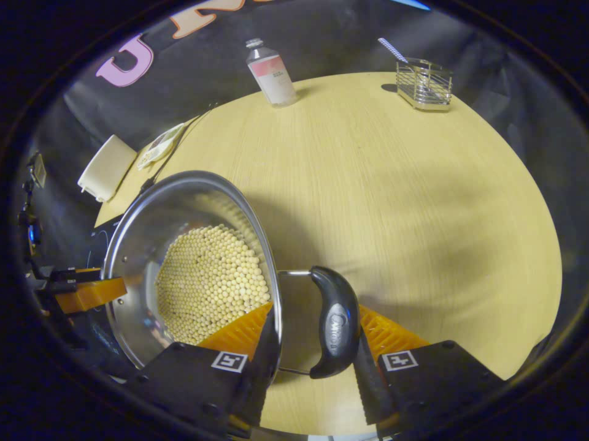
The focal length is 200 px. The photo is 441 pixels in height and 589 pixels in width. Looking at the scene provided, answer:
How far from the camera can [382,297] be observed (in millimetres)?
146

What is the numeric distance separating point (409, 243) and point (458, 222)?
2.52 inches

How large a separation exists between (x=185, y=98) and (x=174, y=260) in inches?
22.09

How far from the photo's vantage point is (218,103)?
18.93 inches

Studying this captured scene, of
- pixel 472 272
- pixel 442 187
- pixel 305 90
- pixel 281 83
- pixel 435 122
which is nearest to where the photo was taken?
pixel 472 272

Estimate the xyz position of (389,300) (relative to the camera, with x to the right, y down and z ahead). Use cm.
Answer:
(8.1, 7.9, 14.3)

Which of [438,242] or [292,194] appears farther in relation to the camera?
[292,194]

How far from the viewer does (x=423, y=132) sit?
0.214 metres

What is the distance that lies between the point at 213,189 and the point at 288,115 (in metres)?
0.242

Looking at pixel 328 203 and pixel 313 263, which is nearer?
pixel 313 263

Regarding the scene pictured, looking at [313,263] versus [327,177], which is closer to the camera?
[313,263]

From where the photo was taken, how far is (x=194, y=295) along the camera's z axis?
0.206 metres

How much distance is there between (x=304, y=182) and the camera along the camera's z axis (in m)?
0.229

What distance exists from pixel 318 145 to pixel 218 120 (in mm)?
320

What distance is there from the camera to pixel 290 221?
0.687 feet

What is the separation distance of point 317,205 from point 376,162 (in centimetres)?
9.5

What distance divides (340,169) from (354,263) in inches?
4.94

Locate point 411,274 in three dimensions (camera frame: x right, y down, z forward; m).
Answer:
(0.103, 0.055, 0.147)

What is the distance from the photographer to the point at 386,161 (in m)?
0.209

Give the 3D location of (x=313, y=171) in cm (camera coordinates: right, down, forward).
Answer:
(2.2, -6.9, 23.3)

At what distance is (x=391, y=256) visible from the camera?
0.160 metres

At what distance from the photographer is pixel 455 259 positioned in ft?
0.448

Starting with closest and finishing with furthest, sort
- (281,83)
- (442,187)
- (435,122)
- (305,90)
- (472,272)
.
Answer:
(472,272) < (442,187) < (435,122) < (281,83) < (305,90)
